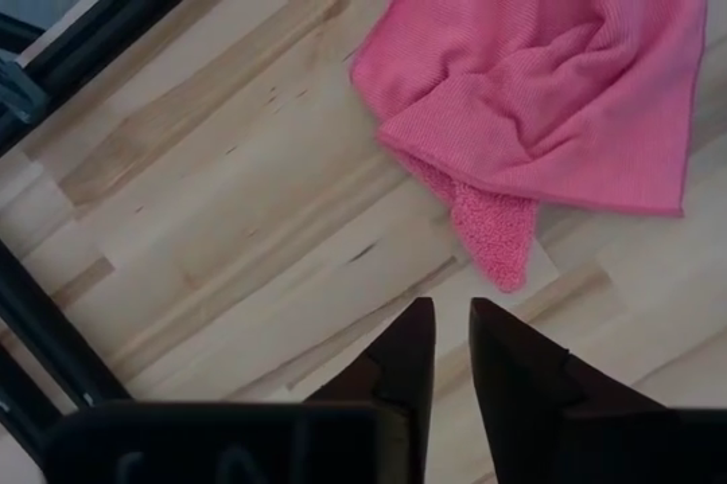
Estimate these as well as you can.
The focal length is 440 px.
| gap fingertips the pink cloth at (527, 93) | 19.3cm. |
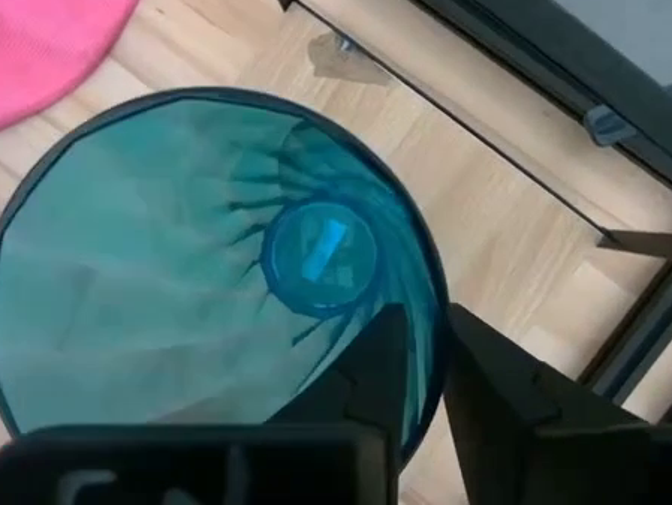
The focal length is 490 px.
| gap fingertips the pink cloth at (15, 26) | 31.3cm. |
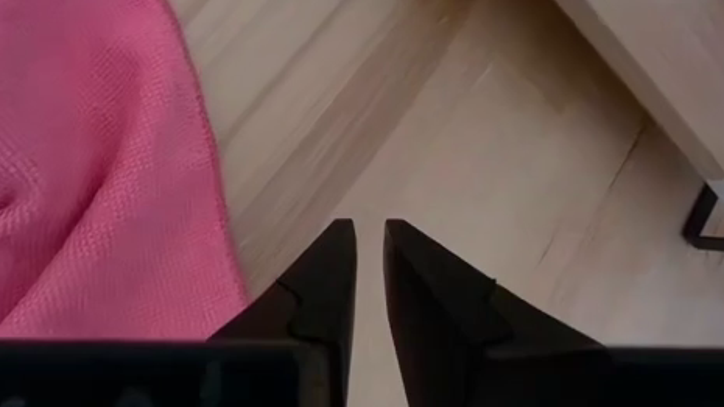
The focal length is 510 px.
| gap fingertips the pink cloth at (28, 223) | 10.3cm. |
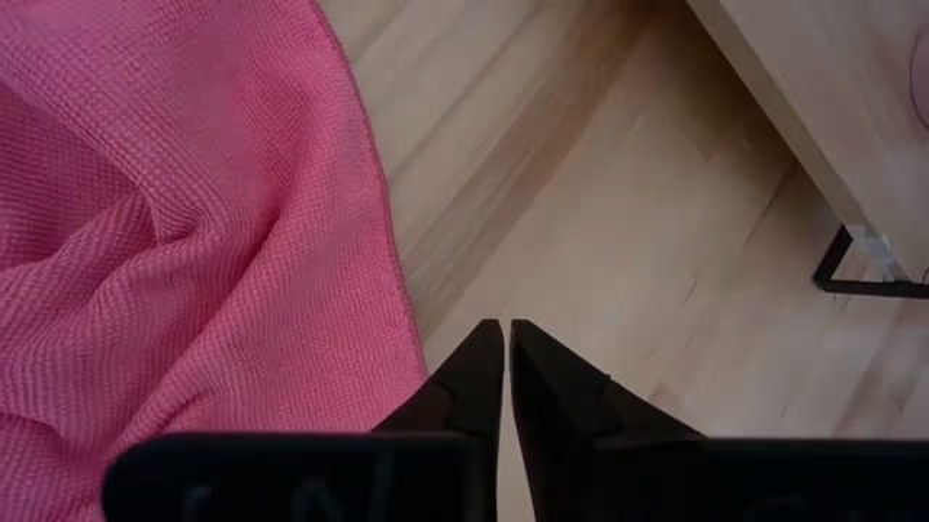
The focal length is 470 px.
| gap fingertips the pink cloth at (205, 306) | 10.1cm. |
